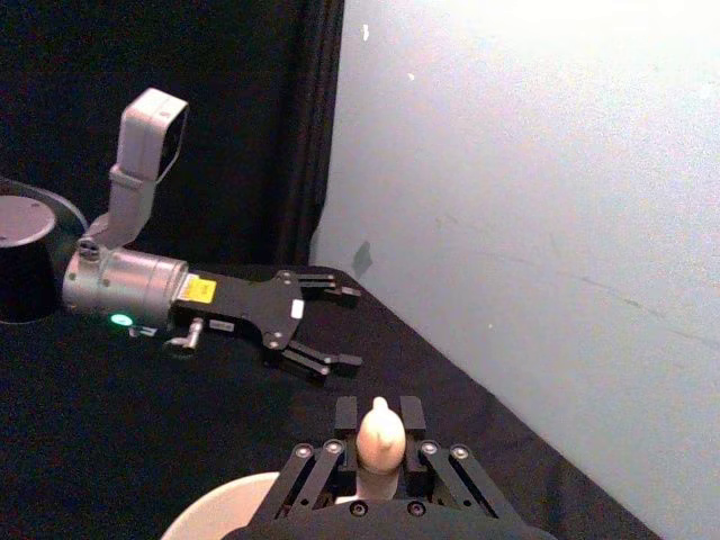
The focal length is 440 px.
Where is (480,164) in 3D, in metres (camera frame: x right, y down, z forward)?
(0.158, -0.135, 0.568)

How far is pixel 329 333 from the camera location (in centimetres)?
62.8

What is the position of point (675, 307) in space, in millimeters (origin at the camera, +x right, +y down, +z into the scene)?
(267, 31, 369)

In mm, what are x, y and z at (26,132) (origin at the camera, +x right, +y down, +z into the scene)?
(-573, -239, 760)

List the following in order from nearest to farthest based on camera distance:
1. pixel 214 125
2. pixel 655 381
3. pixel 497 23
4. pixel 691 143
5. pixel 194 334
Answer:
pixel 194 334
pixel 691 143
pixel 655 381
pixel 497 23
pixel 214 125

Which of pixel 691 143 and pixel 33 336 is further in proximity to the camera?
pixel 33 336

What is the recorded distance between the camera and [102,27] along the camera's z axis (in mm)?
756

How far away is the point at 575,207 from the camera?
0.451 metres

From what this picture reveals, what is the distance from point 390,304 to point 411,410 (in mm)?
605

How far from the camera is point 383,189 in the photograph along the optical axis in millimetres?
773

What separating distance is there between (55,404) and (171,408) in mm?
97

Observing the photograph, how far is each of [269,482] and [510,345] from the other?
0.349 metres

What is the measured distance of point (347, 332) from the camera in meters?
0.640

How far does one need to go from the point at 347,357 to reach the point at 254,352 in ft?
0.769

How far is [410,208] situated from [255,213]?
42.3 cm

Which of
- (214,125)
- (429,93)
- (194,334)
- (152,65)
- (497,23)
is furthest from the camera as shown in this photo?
(214,125)

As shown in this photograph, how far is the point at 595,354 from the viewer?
432 millimetres

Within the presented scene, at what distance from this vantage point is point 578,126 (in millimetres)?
447

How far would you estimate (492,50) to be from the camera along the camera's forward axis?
0.549 metres

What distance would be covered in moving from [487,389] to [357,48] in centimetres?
67.1

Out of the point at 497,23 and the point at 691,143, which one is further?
the point at 497,23

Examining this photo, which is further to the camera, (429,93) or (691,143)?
(429,93)

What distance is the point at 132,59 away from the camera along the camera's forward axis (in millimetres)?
789
